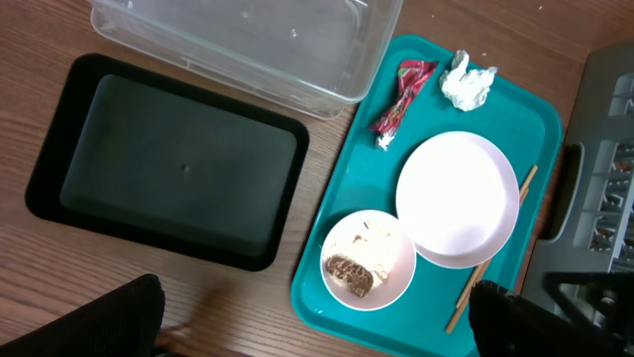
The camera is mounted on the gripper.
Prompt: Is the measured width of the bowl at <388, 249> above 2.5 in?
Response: Yes.

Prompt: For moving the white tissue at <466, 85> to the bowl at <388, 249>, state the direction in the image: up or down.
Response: Down.

